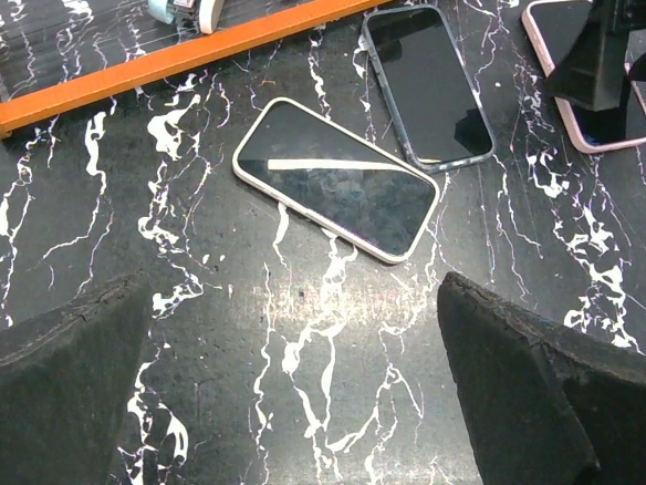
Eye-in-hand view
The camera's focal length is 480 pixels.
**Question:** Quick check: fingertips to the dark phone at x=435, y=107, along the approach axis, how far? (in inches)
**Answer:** 9.6 in more.

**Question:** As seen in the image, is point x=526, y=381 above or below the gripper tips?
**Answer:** In the image, point x=526, y=381 is below the gripper tips.

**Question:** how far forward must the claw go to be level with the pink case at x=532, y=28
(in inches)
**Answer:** Approx. 12.9 in.

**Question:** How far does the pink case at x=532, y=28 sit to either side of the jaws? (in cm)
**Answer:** 21.1 cm to the right to line up with the pink case at x=532, y=28.

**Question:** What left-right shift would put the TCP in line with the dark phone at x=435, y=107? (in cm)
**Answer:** Should be 11.3 cm to the right.

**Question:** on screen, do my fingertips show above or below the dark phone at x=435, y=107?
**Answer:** The fingertips appear below the dark phone at x=435, y=107 in the photo.

